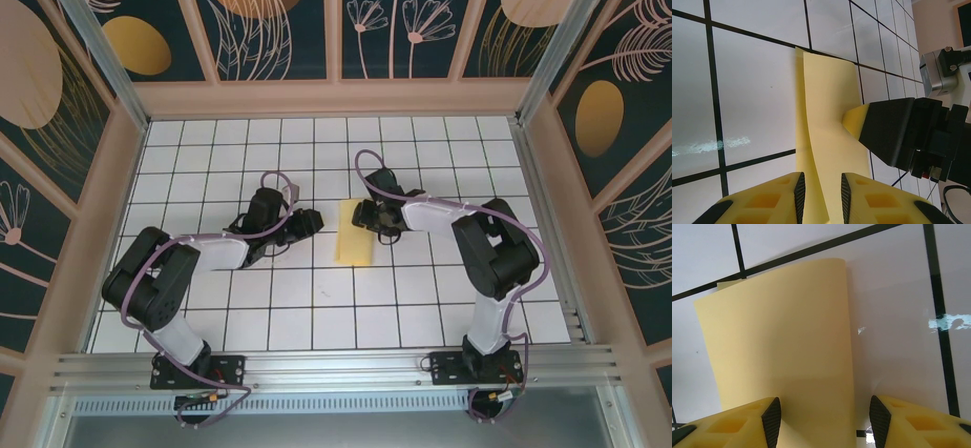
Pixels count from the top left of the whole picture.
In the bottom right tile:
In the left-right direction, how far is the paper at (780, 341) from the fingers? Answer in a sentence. It's 25 mm to the left.
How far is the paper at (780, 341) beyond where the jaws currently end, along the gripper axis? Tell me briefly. Approximately 23 mm.
